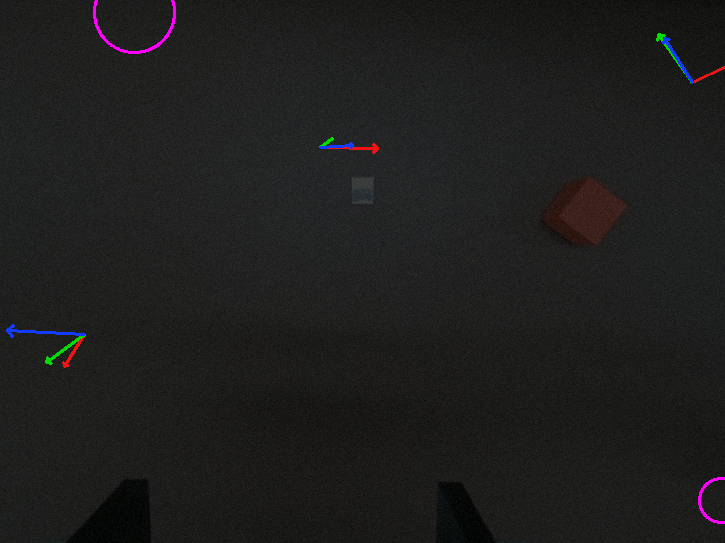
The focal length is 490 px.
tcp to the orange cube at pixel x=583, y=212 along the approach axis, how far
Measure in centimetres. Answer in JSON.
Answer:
{"value_cm": 32.9}
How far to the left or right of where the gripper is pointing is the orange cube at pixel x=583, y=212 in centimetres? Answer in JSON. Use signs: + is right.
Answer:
{"right_cm": 26.4}
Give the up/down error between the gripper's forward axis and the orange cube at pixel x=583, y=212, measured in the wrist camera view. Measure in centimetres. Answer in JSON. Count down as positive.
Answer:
{"down_cm": -12.9}
